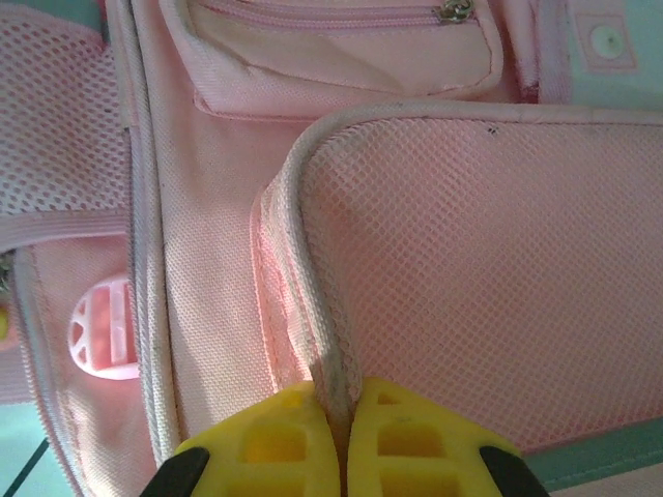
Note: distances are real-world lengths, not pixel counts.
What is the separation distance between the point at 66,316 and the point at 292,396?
0.097 m

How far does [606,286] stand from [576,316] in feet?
0.048

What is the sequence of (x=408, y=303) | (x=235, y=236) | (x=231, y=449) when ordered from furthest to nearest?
(x=235, y=236), (x=408, y=303), (x=231, y=449)

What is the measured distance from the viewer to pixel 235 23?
0.136 m

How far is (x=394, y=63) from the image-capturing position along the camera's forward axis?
14.7 centimetres

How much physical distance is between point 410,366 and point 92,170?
0.119m

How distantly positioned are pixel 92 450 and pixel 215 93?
122 millimetres

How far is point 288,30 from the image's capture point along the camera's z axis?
0.141m

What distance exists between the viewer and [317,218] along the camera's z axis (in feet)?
0.302

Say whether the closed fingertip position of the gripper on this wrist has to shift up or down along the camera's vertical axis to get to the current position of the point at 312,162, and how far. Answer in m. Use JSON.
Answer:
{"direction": "up", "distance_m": 0.055}

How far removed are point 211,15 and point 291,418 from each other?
0.129 meters

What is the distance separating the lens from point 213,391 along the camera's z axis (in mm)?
120

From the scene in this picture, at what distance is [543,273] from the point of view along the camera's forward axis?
0.372 ft

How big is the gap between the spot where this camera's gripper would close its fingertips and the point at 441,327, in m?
0.032

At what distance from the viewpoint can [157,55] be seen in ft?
0.433

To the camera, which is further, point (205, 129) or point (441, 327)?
point (205, 129)

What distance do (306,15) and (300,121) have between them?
0.037m

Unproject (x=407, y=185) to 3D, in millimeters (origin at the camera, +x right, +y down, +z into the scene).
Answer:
(19, -17, 104)

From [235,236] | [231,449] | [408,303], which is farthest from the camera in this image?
[235,236]

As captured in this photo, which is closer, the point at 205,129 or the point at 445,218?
the point at 445,218

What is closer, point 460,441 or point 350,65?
point 460,441

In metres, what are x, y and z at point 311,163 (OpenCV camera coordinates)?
(-0.005, -0.021, 0.094)

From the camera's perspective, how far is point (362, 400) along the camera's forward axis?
3.14 inches

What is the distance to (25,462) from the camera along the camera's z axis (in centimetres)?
19.2

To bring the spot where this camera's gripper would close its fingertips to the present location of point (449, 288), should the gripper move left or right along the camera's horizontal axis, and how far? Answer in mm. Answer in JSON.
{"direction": "right", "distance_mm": 28}

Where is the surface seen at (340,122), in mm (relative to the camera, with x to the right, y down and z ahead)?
(2, -31, 98)

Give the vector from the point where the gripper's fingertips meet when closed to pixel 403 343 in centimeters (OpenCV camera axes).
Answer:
(1.6, -1.2, 0.7)
